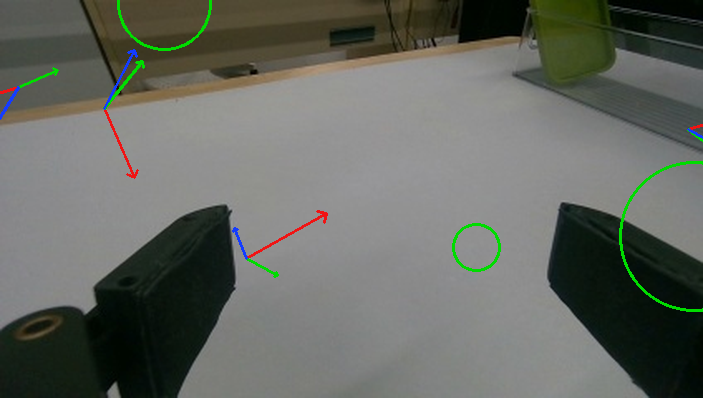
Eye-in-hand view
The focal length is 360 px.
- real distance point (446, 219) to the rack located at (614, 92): 25.6cm.
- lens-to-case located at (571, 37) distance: 36.2cm.
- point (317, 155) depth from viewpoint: 28.4cm.
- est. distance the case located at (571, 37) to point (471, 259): 30.0cm.
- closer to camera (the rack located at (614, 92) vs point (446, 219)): Point (446, 219).
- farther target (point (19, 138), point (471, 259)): Point (19, 138).
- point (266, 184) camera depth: 25.3cm.
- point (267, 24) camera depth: 135.2cm.
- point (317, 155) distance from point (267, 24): 127.2cm.
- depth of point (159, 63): 126.4cm.
